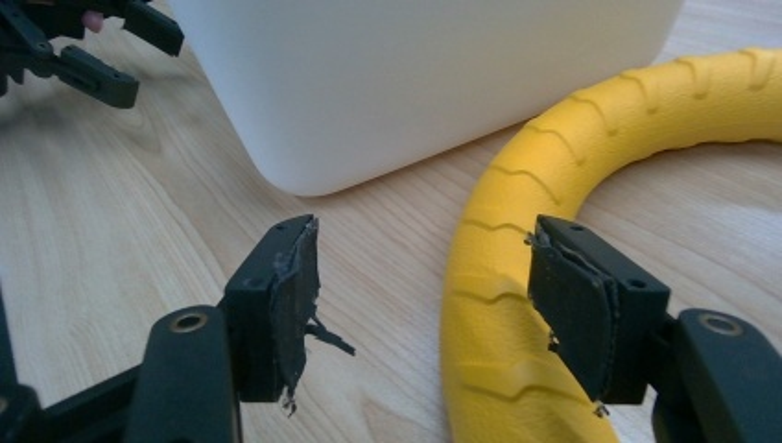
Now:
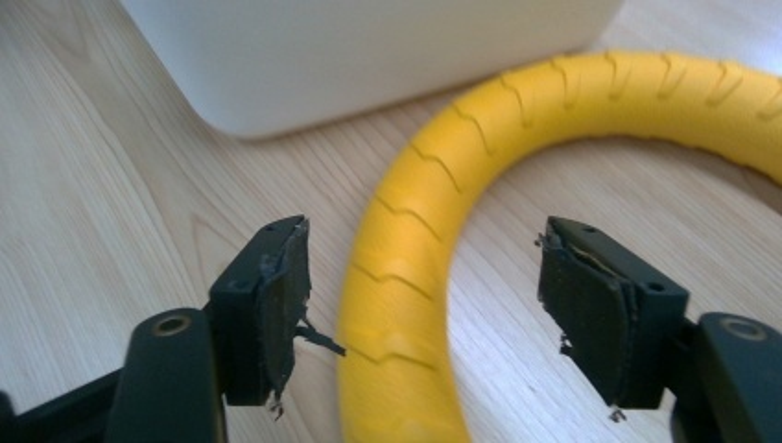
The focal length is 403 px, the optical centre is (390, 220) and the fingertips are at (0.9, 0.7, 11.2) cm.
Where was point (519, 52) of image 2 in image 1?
[580, 78]
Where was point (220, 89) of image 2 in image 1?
[287, 140]
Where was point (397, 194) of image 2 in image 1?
[490, 212]
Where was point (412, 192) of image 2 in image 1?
[506, 208]
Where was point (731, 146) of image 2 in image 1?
out of view
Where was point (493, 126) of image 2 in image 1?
[577, 135]
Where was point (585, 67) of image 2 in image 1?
[659, 72]
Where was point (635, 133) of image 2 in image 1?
[727, 139]
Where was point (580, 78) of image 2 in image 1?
[657, 82]
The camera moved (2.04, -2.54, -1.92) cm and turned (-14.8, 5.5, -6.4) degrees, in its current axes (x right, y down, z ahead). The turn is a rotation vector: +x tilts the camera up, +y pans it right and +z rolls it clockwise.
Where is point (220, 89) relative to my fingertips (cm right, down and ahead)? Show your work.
Same point in image 1: (287, 140)
Lens distortion: small
With the camera's turn undone = (287, 140) rotated by (14.8, -5.5, 6.4) degrees = (249, 3)
Disparity in y = 3 - 89 = -86 px
Pixels from centre = 3 - 220 = -217 px
Depth = (focal length · move down - pixels from centre · move ahead) / disparity = (403 · (-2.54) - (-217) · (-1.92)) / (-86) = (-1023.62 - 416.64) / (-86) = -1440.26 / (-86) = 16.7 cm
Right of the camera = (x - centre x) · depth / focal length = (220 - 390) · 16.7 / 403 = -7.0 cm
Down from the camera = (y - centre y) · depth / focal length = (89 - 220) · 16.7 / 403 = -5.4 cm
From the fingertips = (right, down, depth) - fingertips = (-7.0, -5.4, 16.7) - (0.9, 0.7, 11.2) = (-7.9, -6.1, 5.5) cm
Between the fingers? no
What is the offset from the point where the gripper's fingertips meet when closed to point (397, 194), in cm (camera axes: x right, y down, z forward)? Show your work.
Same point in image 1: (490, 212)
Lens distortion: small
With the camera's turn undone = (490, 212) rotated by (14.8, -5.5, 6.4) degrees = (459, 116)
Disparity in y = 116 - 194 = -78 px
Pixels from centre = 116 - 220 = -104 px
Depth = (focal length · move down - pixels from centre · move ahead) / disparity = (403 · (-2.54) - (-104) · (-1.92)) / (-78) = (-1023.62 - 199.68) / (-78) = -1223.3 / (-78) = 15.7 cm
Right of the camera = (x - centre x) · depth / focal length = (397 - 390) · 15.7 / 403 = 0.3 cm
Down from the camera = (y - centre y) · depth / focal length = (194 - 220) · 15.7 / 403 = -1.0 cm
From the fingertips = (right, down, depth) - fingertips = (0.3, -1.0, 15.7) - (0.9, 0.7, 11.2) = (-0.6, -1.7, 4.5) cm
Between the fingers? no
